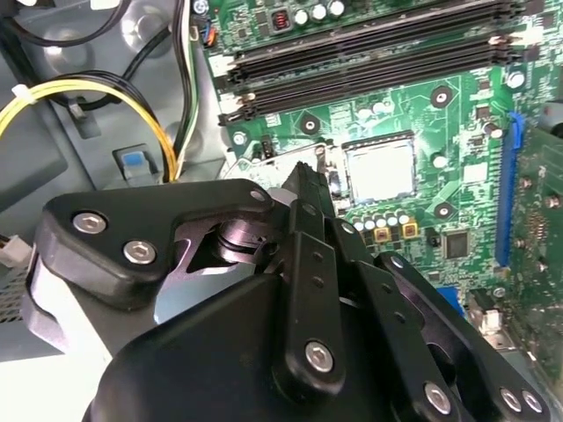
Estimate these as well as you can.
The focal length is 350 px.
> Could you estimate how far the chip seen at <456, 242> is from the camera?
Approximately 0.24 m.
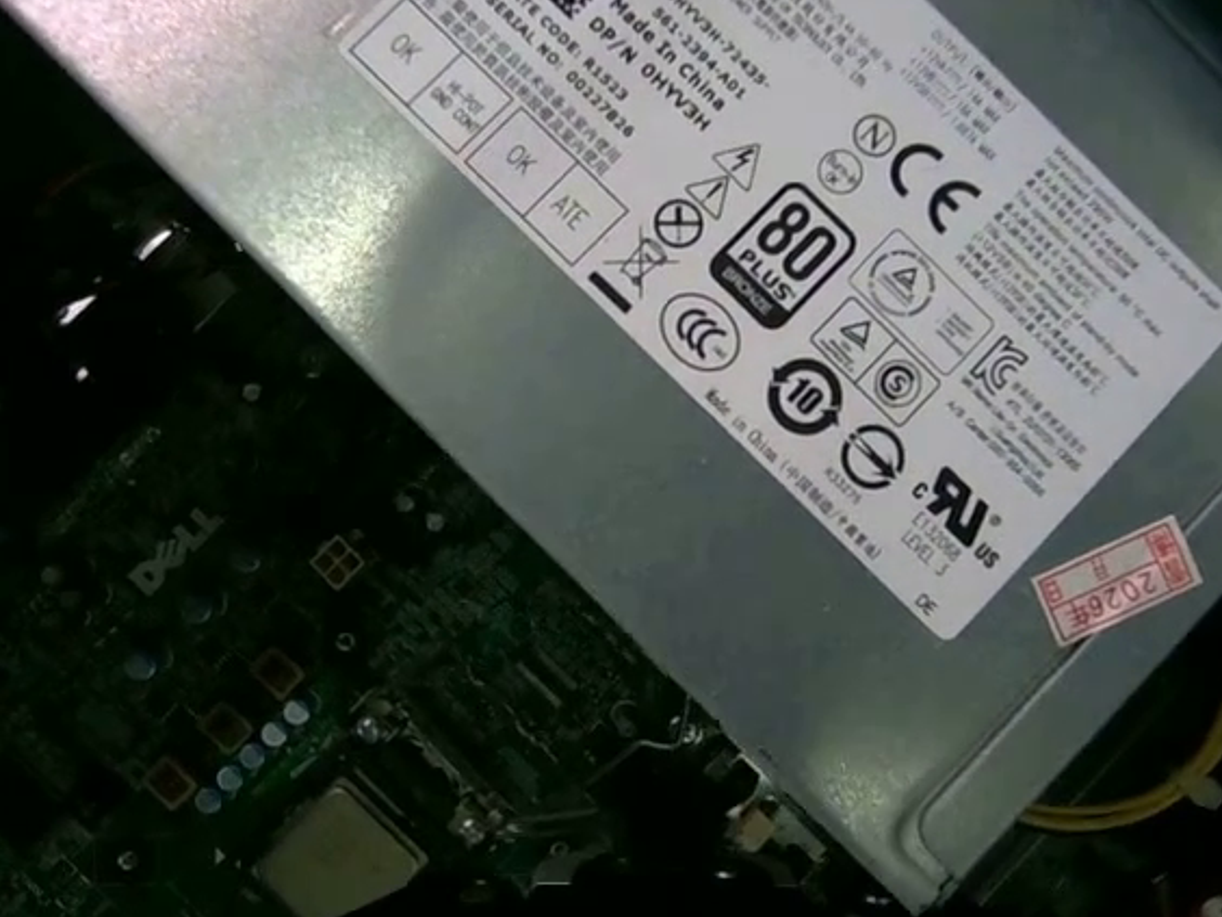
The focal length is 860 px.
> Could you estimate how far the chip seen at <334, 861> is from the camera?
Approximately 0.21 m.
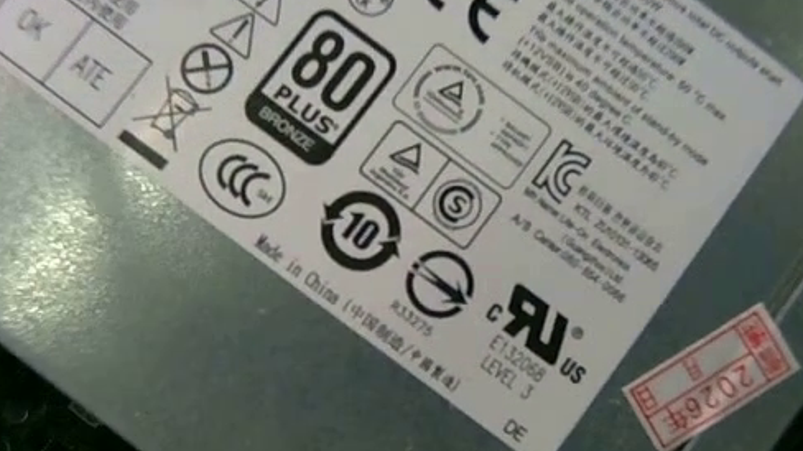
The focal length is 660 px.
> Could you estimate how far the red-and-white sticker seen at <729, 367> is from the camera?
Approximately 0.06 m.
